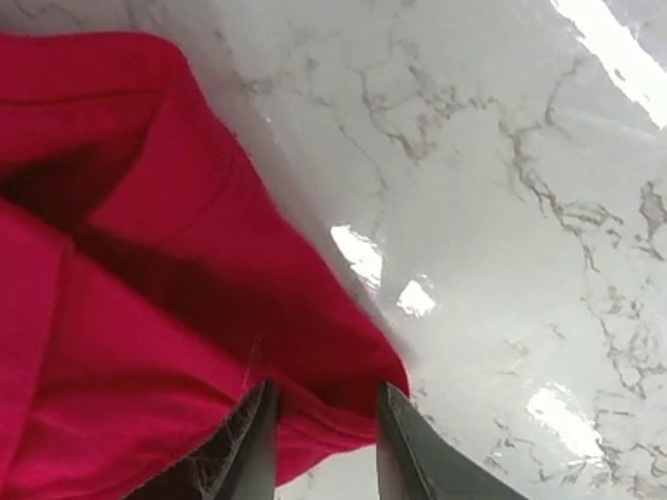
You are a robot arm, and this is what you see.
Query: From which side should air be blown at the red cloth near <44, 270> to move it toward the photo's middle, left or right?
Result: Left.
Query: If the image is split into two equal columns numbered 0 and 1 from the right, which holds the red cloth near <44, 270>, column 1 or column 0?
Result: Column 1.
